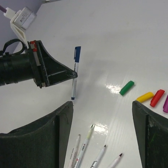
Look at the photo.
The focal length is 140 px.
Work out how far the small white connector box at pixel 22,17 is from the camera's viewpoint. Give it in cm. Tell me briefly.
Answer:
The small white connector box at pixel 22,17 appears at a camera distance of 25.9cm.
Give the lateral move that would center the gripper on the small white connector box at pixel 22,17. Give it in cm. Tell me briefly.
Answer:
Measured left/right from the fingertips, the small white connector box at pixel 22,17 sits 14.7cm left.
